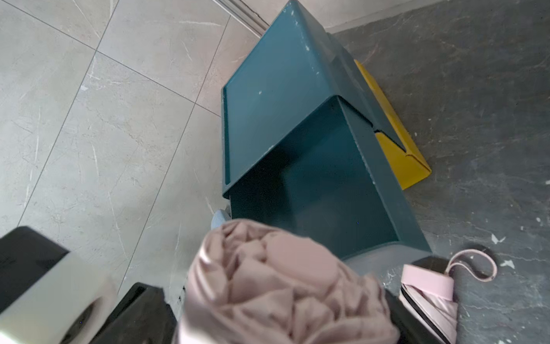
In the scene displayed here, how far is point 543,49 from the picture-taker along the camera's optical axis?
31.1 cm

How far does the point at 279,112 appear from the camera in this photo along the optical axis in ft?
0.955

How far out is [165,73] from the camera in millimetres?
664

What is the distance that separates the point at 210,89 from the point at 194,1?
0.219 meters

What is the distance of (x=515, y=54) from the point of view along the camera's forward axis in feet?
1.084

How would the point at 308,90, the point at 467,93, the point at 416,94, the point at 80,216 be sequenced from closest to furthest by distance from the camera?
the point at 308,90 < the point at 467,93 < the point at 416,94 < the point at 80,216

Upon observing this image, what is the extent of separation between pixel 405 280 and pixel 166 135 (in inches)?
24.40

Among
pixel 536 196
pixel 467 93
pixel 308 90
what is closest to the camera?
pixel 308 90

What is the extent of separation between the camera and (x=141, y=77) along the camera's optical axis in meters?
0.634

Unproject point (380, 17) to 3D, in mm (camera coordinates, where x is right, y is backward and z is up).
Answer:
(218, -523, 301)

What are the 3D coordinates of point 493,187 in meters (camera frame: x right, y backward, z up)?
(0.257, -0.314, -0.016)

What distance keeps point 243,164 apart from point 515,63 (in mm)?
365

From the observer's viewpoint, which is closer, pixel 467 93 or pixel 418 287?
pixel 418 287

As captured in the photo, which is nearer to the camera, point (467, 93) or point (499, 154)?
point (499, 154)

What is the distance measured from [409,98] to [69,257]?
0.464m

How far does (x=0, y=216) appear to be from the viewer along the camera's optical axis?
544 millimetres

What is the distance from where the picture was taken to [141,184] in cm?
68.5

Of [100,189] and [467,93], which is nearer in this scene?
[467,93]

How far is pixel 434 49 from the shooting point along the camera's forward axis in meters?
0.415

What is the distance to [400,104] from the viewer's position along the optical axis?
43.4 cm

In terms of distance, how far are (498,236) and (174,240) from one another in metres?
0.721

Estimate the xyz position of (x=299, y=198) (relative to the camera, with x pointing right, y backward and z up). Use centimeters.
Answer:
(2.9, -32.3, -2.9)

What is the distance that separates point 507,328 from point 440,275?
0.065 meters
